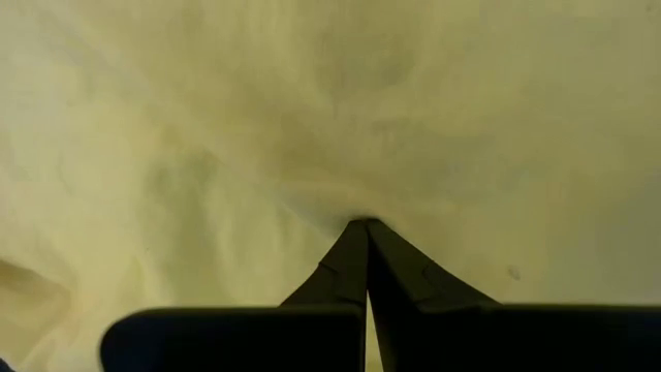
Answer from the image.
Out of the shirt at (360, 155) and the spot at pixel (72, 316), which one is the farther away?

spot at pixel (72, 316)

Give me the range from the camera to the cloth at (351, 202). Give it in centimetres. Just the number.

11.6

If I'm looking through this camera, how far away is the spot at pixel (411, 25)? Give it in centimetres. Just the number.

9.7

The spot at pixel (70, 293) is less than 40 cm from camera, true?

Yes.

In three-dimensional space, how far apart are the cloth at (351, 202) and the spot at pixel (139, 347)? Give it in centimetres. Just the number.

8.7

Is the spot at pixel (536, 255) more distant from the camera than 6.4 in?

No.

